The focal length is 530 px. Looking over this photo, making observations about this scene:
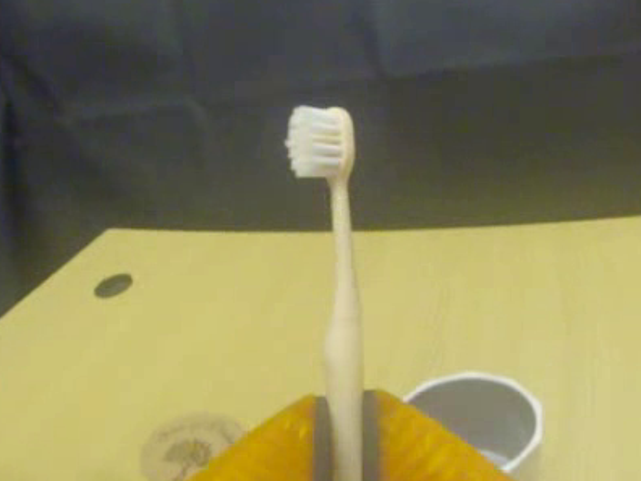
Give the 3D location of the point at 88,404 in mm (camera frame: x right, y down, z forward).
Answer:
(-210, 177, 423)

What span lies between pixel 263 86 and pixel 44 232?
2.164 ft

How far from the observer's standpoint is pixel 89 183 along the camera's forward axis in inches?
34.91

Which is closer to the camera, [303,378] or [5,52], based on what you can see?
[303,378]

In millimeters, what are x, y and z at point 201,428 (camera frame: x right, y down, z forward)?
(-93, 172, 383)

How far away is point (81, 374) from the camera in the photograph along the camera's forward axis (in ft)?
1.508

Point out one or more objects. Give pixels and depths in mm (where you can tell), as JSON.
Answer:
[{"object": "cup", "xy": [489, 415], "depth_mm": 272}, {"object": "coaster", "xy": [185, 446], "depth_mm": 367}, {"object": "toothbrush", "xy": [339, 292]}]

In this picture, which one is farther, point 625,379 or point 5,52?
point 5,52

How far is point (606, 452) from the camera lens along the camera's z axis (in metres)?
0.276

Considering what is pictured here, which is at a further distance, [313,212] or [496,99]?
[313,212]

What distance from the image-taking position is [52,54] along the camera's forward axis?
2.490 feet

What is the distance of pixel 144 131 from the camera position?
0.759 metres

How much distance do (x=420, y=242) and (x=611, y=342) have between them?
25.4 cm

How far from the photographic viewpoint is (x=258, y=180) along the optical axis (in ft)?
2.343

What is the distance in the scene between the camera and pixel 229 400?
409 mm

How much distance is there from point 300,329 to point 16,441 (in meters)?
0.297

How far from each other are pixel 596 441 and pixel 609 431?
0.013 metres

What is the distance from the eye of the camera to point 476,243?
529 mm
